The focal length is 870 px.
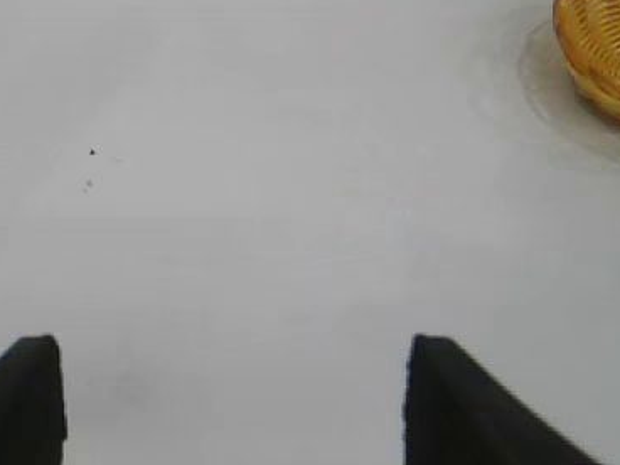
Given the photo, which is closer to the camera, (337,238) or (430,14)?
(337,238)

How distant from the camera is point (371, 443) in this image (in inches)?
13.55

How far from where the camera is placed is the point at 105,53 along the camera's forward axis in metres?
0.441

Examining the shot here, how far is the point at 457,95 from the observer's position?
17.34 inches

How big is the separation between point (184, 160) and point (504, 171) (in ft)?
0.492

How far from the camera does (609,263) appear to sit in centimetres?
39.3

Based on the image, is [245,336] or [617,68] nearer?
[245,336]

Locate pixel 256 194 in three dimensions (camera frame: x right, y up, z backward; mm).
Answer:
(-24, 18, -401)

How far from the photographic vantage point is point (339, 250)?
0.388 meters

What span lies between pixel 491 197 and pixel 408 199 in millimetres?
38

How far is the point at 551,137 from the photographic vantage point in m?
0.429

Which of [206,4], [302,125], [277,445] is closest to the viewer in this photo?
[277,445]

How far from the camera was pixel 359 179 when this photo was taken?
1.342ft

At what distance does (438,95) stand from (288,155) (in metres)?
0.085

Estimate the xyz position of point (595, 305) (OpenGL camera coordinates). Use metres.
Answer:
(0.119, -0.031, -0.382)

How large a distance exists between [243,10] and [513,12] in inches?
5.65

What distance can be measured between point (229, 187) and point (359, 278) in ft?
0.243

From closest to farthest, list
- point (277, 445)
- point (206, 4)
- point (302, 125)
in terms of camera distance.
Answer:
1. point (277, 445)
2. point (302, 125)
3. point (206, 4)

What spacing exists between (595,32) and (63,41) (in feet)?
0.874

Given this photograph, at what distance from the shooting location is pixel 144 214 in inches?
15.37

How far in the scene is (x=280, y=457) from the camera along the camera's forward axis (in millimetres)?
339

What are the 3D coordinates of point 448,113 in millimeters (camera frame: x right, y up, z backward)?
(68, 58, -433)

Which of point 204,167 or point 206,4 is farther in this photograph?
point 206,4
